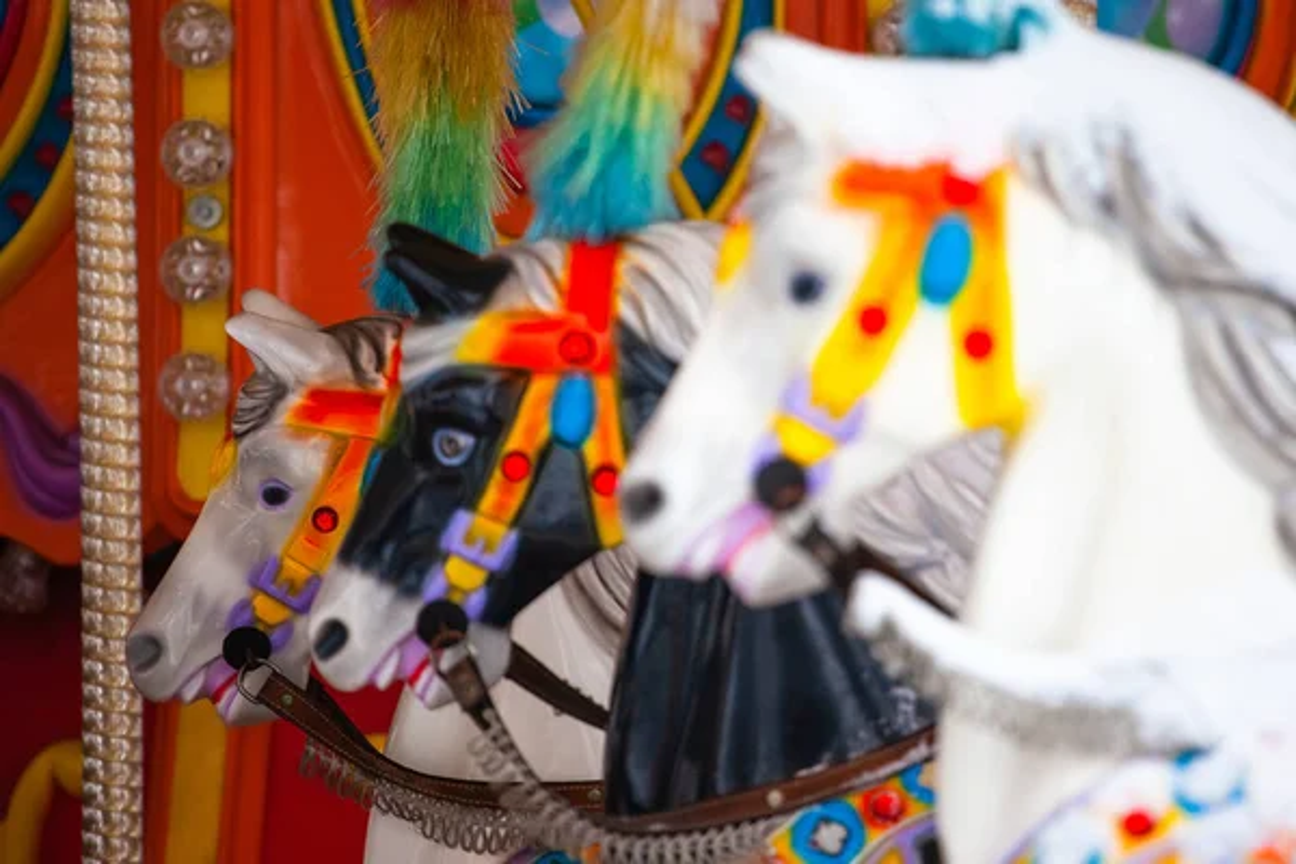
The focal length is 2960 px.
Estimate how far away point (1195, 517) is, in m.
1.60
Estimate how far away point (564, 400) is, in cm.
206.1
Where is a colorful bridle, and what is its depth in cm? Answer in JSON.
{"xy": [541, 420], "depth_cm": 206.9}
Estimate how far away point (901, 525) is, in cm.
183.5
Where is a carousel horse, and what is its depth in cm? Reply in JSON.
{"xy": [556, 515], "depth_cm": 207.4}
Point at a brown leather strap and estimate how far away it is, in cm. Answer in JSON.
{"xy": [735, 802], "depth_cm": 190.1}
